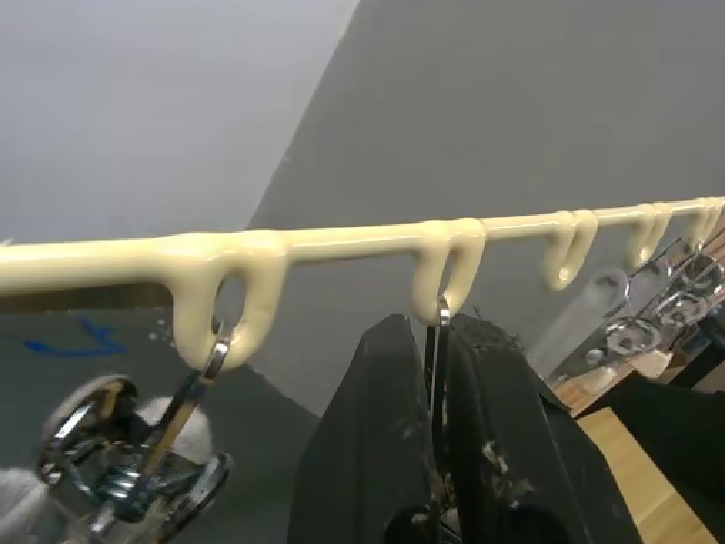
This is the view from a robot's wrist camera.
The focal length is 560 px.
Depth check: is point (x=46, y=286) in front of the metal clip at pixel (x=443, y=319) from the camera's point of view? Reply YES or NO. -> YES
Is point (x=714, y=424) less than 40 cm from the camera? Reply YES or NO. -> NO
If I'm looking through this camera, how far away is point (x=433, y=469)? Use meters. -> 0.062 m.
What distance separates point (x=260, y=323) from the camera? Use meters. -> The depth is 0.091 m.
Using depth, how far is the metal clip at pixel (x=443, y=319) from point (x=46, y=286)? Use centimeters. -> Close to 5.6 cm.
